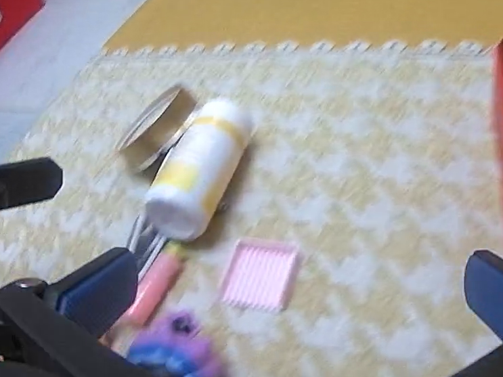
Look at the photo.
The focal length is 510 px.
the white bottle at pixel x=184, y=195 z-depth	30 centimetres
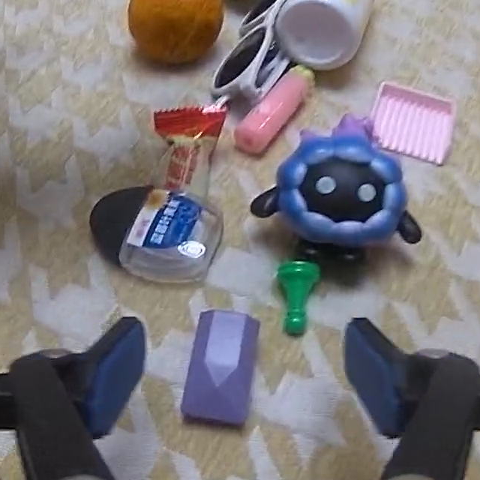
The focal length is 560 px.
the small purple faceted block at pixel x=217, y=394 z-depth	17 centimetres
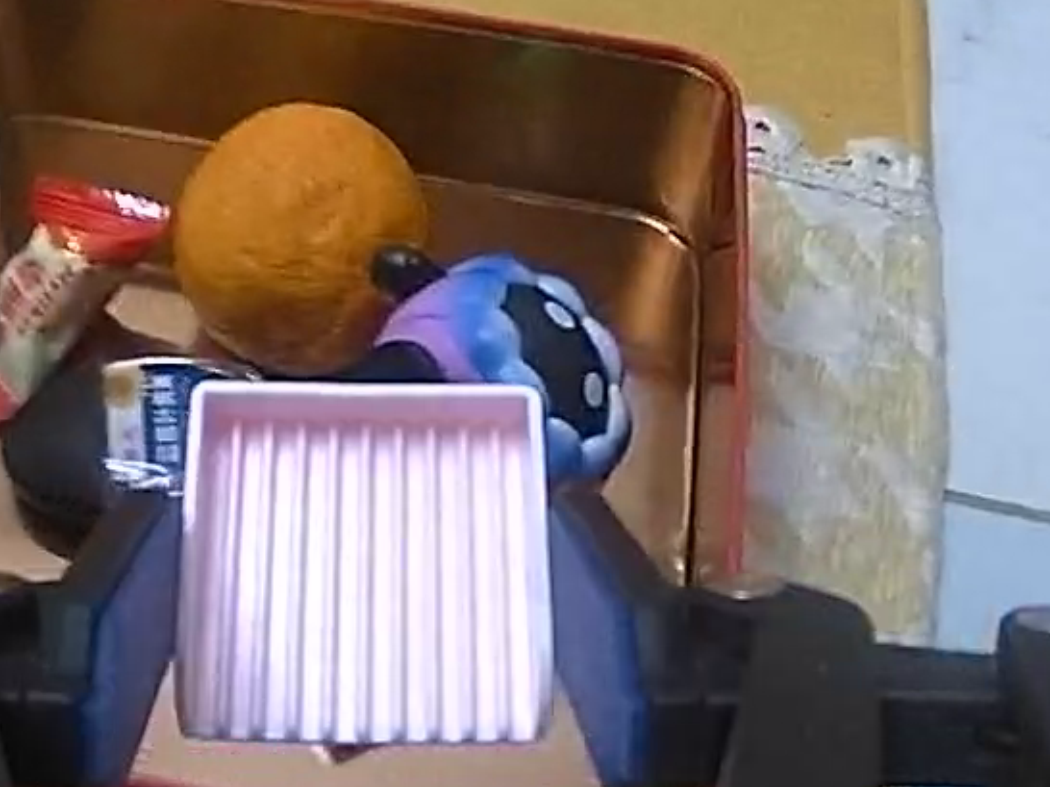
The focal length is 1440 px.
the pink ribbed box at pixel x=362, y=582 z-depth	15 centimetres
